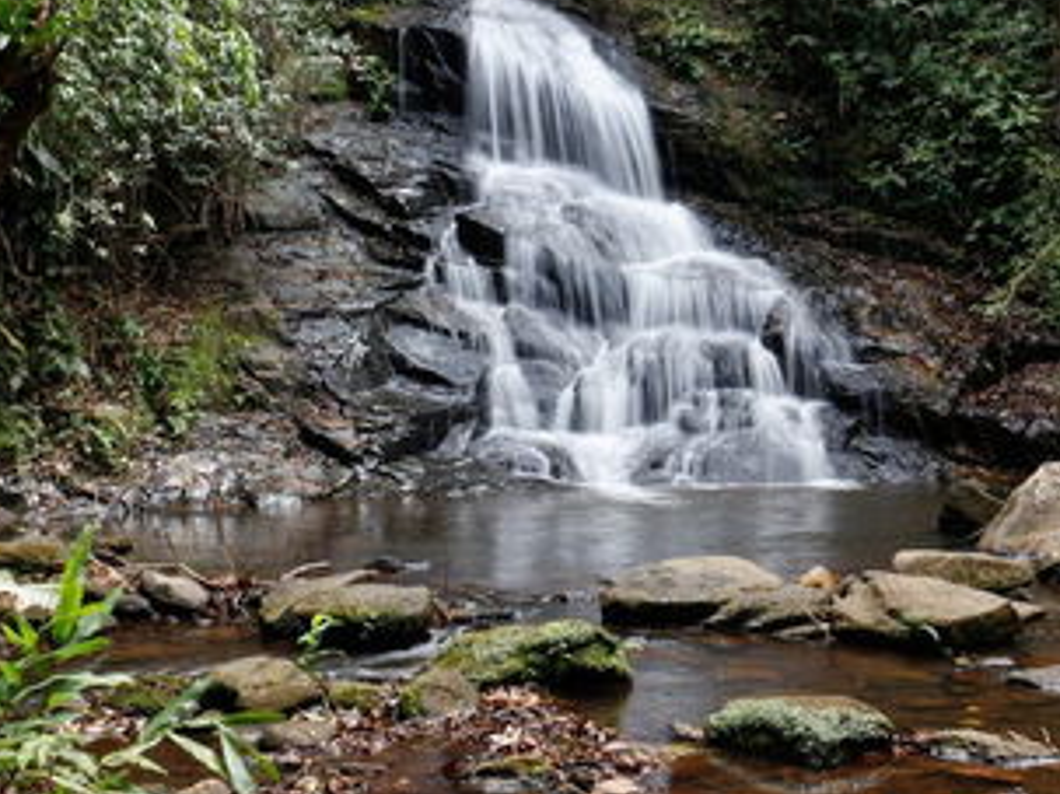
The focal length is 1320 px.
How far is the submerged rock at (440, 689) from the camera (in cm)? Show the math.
Edge pixels: (399, 695), (480, 695)
True span ≈ 31.4 cm
Span in pixels = 480 − 399 = 81 px
Depth = focal length × true span / span in pixels = 1320 × 31.4 / 81 = 511.7 cm
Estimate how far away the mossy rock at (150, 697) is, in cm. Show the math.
Edge pixels: (104, 701), (195, 695)
True span ≈ 33.3 cm
Span in pixels = √((195 − 104)² + (701 − 695)²) = 91 px
Depth = focal length × true span / span in pixels = 1320 × 33.3 / 91 = 483.0 cm
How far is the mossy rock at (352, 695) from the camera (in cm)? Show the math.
Edge pixels: (327, 693), (386, 696)
True span ≈ 22.9 cm
Span in pixels = √((386 − 327)² + (696 − 693)²) = 59 px
Depth = focal length × true span / span in pixels = 1320 × 22.9 / 59 = 512.3 cm
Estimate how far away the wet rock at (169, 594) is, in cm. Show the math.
Edge pixels: (135, 582), (211, 601)
True span ≈ 39.7 cm
Span in pixels = √((211 − 135)² + (601 − 582)²) = 78 px
Depth = focal length × true span / span in pixels = 1320 × 39.7 / 78 = 671.8 cm
